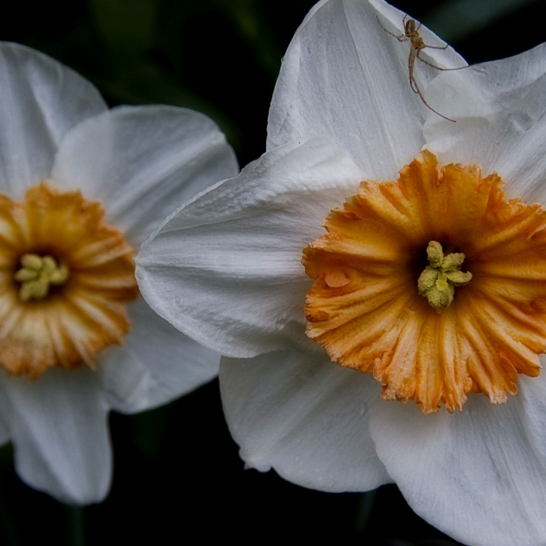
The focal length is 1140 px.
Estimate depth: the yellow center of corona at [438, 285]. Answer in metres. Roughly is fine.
approx. 0.18 metres

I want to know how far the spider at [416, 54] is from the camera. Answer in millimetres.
approx. 174 millimetres

